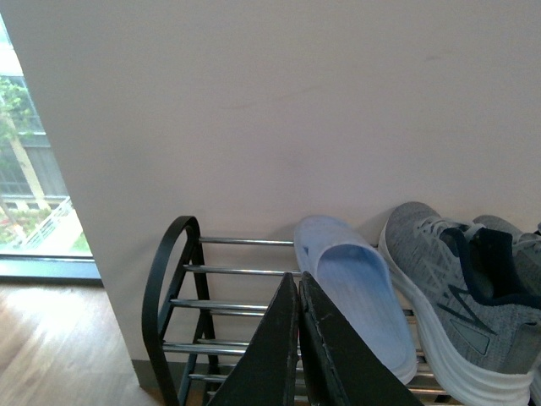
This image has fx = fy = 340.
between pixel [423, 306] and pixel [445, 141] which is further from camera Answer: pixel [445, 141]
Estimate the camera's range to the light blue slipper @ [355, 297]. Measure in metres. Answer: 0.352 meters
From the camera's point of view, which is nearer: pixel [99, 21] or pixel [144, 310]? Answer: pixel [144, 310]
Calculate the distance from the light blue slipper @ [355, 297] to pixel [474, 56]. Measure in metres. Answer: 0.291 meters
distance camera pixel [260, 119]
Measure in metres. Answer: 0.408 meters
Along the viewing direction, how far away is pixel [474, 56] (metres)? Answer: 0.362 meters
